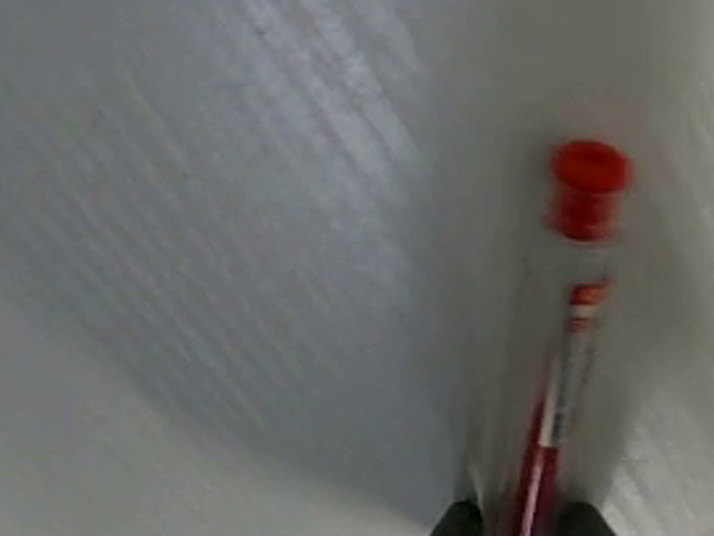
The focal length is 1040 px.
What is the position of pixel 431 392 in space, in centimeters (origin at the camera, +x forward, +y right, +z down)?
(13.1, 1.0, 1.6)

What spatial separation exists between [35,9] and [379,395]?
58 millimetres

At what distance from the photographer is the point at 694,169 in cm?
10.5

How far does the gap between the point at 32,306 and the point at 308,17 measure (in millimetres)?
54

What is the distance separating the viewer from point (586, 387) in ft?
0.41

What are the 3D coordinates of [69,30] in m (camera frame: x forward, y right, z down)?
(0.109, -0.027, -0.023)

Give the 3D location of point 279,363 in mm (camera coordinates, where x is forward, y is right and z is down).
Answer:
(132, -9, 12)

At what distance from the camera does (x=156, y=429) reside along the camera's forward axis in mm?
143

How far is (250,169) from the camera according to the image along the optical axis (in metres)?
0.12

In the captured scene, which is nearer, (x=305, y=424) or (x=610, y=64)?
(x=610, y=64)

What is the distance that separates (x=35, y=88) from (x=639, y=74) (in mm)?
61

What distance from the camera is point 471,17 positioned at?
100mm

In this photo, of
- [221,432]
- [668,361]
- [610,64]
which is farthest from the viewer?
[221,432]

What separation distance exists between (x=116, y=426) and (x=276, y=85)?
0.06 meters

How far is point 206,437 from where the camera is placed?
0.14m

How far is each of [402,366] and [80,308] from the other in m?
0.04

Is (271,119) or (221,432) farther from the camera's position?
(221,432)

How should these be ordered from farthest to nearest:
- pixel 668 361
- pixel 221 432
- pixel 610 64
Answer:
1. pixel 221 432
2. pixel 668 361
3. pixel 610 64

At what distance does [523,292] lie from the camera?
0.12 m

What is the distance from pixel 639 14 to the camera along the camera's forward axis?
0.318 ft

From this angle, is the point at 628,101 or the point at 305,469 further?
the point at 305,469

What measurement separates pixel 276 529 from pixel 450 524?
3.5 centimetres

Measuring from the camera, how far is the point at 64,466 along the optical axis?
0.496ft
